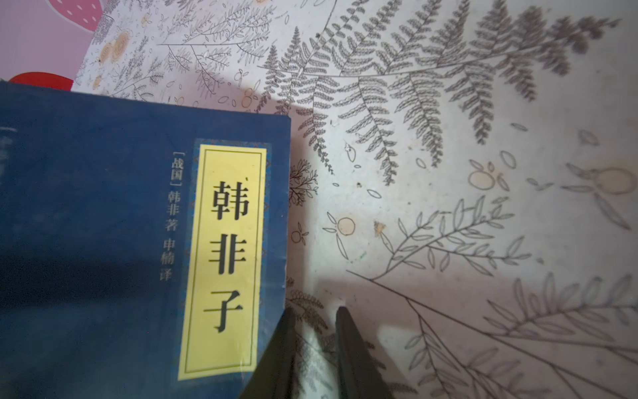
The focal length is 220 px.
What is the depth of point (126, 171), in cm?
9.4
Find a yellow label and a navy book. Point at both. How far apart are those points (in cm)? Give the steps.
Yellow label: at (224, 266), depth ≈ 9.7 cm
Navy book: at (145, 192), depth ≈ 9.5 cm
Offset across the image ≈ 4.5 cm
Depth offset = 9.7 - 9.5 = 0.2 cm
Total distance = √(offset across the image² + depth offset²) = √(4.5² + 0.2²) = 4.5 cm
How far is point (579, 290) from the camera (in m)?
0.069
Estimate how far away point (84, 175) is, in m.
0.091
